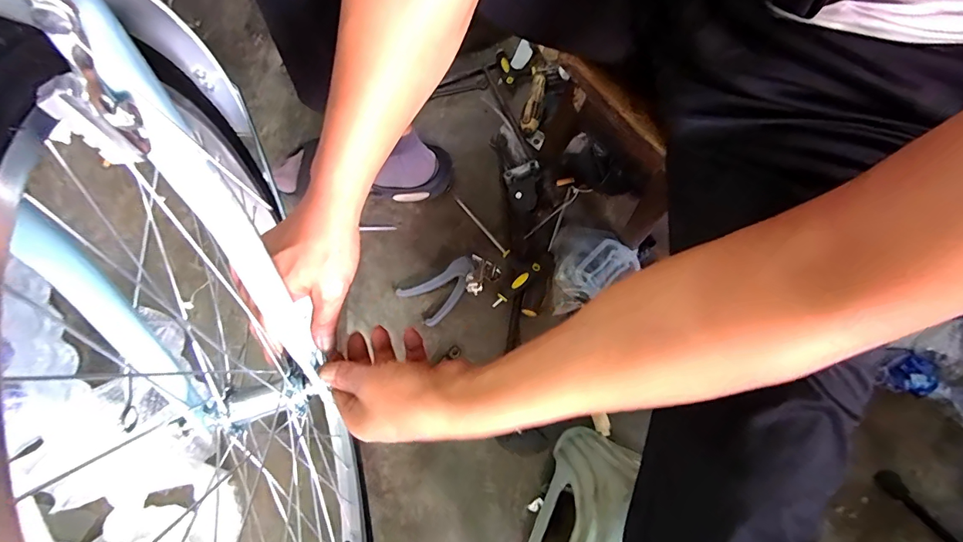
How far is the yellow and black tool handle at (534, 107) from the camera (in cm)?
74.7
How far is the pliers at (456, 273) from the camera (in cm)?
67.6
